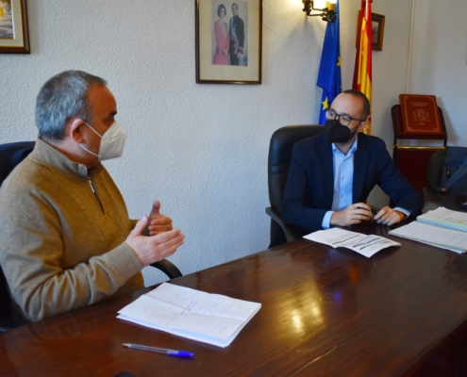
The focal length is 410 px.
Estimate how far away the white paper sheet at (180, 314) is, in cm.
95.9
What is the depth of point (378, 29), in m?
3.465
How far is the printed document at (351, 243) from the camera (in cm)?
147.1
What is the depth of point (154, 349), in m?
0.818
